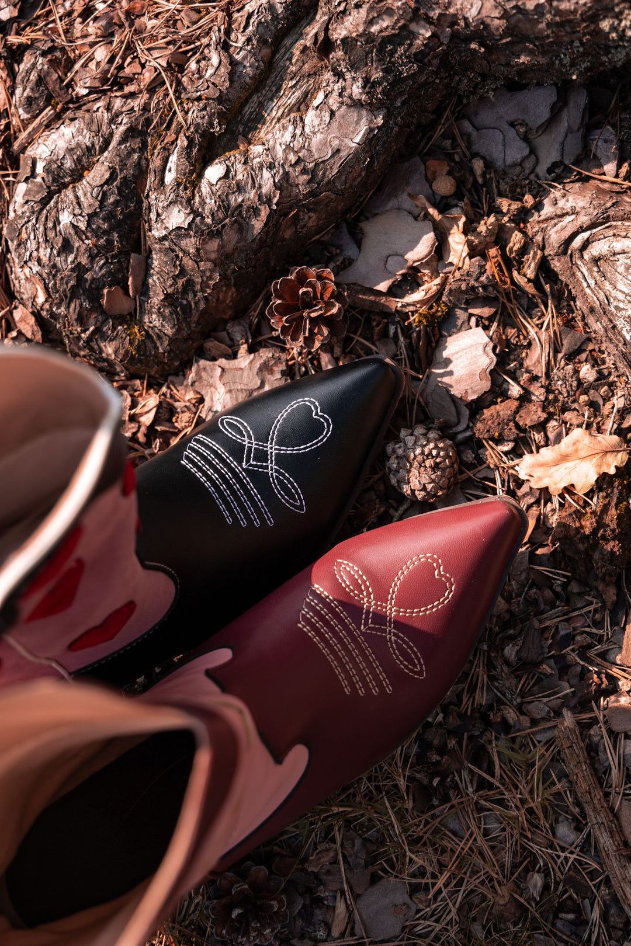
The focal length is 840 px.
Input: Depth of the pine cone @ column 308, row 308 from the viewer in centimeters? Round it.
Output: 43
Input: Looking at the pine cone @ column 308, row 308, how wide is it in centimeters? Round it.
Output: 4
